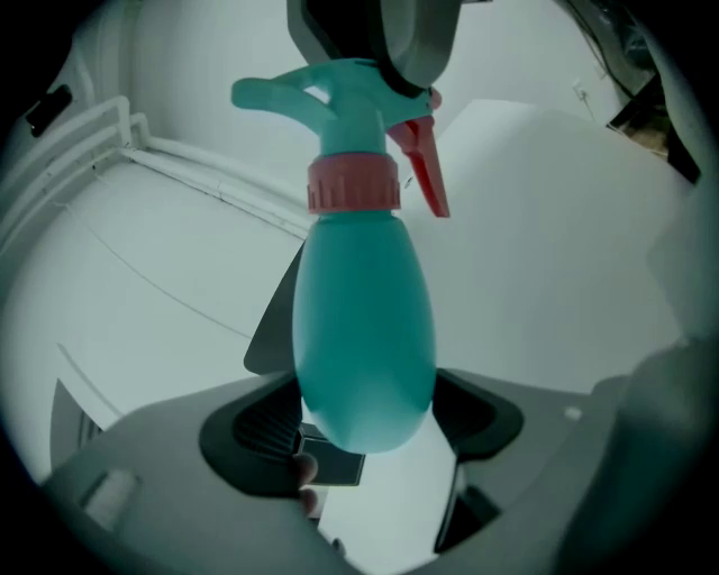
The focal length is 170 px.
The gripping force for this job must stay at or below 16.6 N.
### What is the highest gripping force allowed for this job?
16.6 N

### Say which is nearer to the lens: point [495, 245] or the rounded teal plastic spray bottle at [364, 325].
rounded teal plastic spray bottle at [364, 325]

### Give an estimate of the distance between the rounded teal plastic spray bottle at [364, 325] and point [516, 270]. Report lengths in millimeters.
205

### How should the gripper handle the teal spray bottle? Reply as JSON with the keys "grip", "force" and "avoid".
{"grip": "hold the rounded body between both jaws", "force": "gentle but firm", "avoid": "pressing the red trigger or squashing the plastic"}

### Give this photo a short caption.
Teal spray bottle between gripper jaws

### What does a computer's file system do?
It organises how files are stored, named and found on a drive.

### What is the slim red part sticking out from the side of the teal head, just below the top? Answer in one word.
Trigger

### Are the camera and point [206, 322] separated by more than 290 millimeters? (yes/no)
Yes

